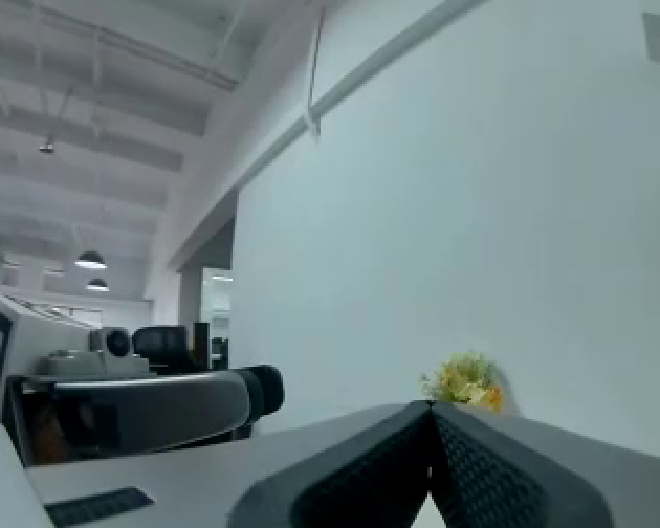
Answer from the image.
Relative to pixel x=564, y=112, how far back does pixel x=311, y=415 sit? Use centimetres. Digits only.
68.1
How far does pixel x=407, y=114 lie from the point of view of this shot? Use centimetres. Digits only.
92.5
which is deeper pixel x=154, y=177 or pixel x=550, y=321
pixel x=154, y=177
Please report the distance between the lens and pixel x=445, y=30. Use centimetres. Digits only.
82.9
